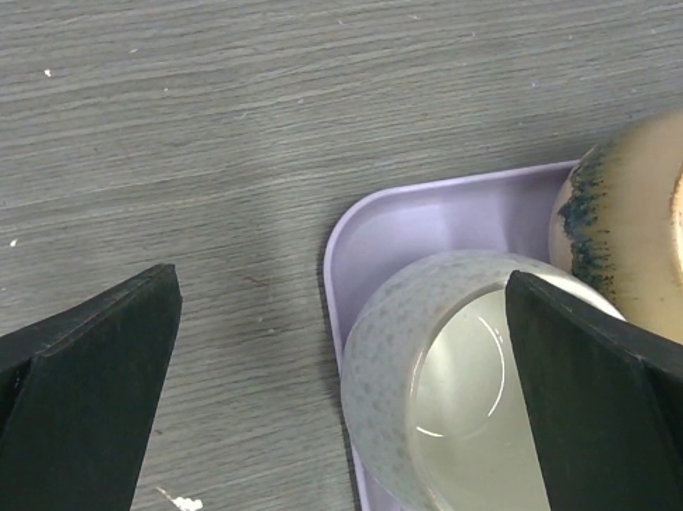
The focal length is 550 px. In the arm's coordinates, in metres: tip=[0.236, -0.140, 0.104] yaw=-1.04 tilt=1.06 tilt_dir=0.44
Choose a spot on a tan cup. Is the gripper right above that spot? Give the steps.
Tan cup: pixel (676, 220)
Going straight down, the gripper lands at: (309, 290)
Gap right in the image ≈ 0.100 m
Gap up in the image ≈ 0.019 m
Image right, in the arm's axes = (cos(yaw), sin(yaw)) = (cos(-1.04), sin(-1.04)) = (0.506, -0.862)
Image up, in the arm's axes = (-sin(yaw), cos(yaw)) = (0.862, 0.506)
Move = gap right * image right + gap up * image up = 0.100 * (0.506, -0.862) + 0.019 * (0.862, 0.506) = (0.067, -0.077) m
Goal = tip + move = (0.236, -0.140) + (0.067, -0.077) = (0.303, -0.217) m
Length of the move = sqrt(0.067^2 + (-0.077)^2) = 0.102 m
Lined up (within 0.02 m)? 0.102 >= 0.02, so no
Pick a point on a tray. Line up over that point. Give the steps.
Tray: pixel (497, 210)
Going straight down, the gripper lands at: (309, 290)
Gap right in the image ≈ 0.083 m
Gap up in the image ≈ 0.037 m
Image right, in the arm's axes = (cos(yaw), sin(yaw)) = (cos(-1.04), sin(-1.04)) = (0.506, -0.862)
Image up, in the arm's axes = (-sin(yaw), cos(yaw)) = (0.862, 0.506)
Move = gap right * image right + gap up * image up = 0.083 * (0.506, -0.862) + 0.037 * (0.862, 0.506) = (0.074, -0.053) m
Goal = tip + move = (0.236, -0.140) + (0.074, -0.053) = (0.310, -0.193) m
Length of the move = sqrt(0.074^2 + (-0.053)^2) = 0.091 m
Lined up before the move (within 0.02 m)? 0.091 >= 0.02, so no
